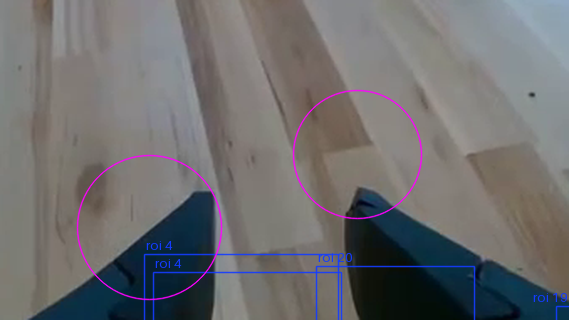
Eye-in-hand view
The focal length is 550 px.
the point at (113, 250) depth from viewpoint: 0.26 m
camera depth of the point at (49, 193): 0.28 m
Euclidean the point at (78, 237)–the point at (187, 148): 0.08 m
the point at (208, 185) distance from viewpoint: 0.29 m
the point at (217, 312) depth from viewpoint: 0.25 m
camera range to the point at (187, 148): 0.30 m
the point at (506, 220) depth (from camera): 0.28 m
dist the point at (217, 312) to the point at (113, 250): 0.06 m
